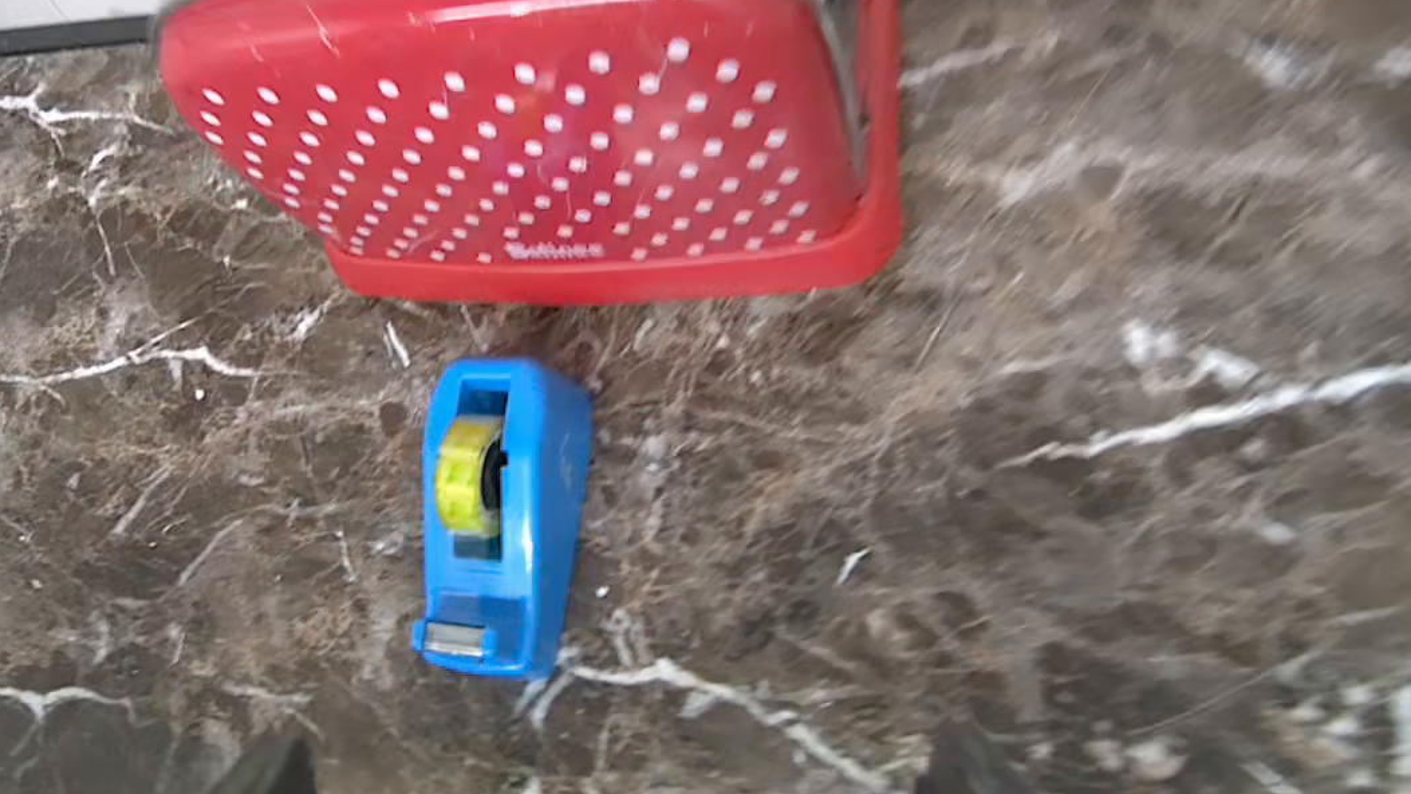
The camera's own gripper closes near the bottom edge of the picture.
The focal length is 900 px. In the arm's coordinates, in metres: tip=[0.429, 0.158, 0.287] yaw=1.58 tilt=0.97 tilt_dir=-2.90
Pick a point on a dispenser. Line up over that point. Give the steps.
Dispenser: at (499, 526)
Where the gripper would land: (853, 763)
Error right in the picture ~ -0.125 m
Error up in the picture ~ 0.078 m
Picture right, in the arm's axes = (cos(yaw), sin(yaw)) = (cos(1.58), sin(1.58)) = (-0.009, 1.000)
Picture up, in the arm's axes = (-sin(yaw), cos(yaw)) = (-1.000, -0.009)
Move = error right * picture right + error up * picture up = -0.125 * (-0.009, 1.000) + 0.078 * (-1.000, -0.009) = (-0.077, -0.126) m
Target = tip + move = (0.429, 0.158) + (-0.077, -0.126) = (0.352, 0.032) m
Length of the move = sqrt((-0.077)**2 + (-0.126)**2) = 0.148 m
Lined up before moving (within 0.02 m)? 0.148 >= 0.02, so no
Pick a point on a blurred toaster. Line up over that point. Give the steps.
Blurred toaster: at (543, 111)
Where the gripper would land: (853, 763)
Error right in the picture ~ -0.064 m
Error up in the picture ~ 0.174 m
Picture right, in the arm's axes = (cos(yaw), sin(yaw)) = (cos(1.58), sin(1.58)) = (-0.009, 1.000)
Picture up, in the arm's axes = (-sin(yaw), cos(yaw)) = (-1.000, -0.009)
Move = error right * picture right + error up * picture up = -0.064 * (-0.009, 1.000) + 0.174 * (-1.000, -0.009) = (-0.173, -0.066) m
Target = tip + move = (0.429, 0.158) + (-0.173, -0.066) = (0.256, 0.092) m
Length of the move = sqrt((-0.173)**2 + (-0.066)**2) = 0.185 m
Lined up before moving (within 0.02 m)? 0.185 >= 0.02, so no
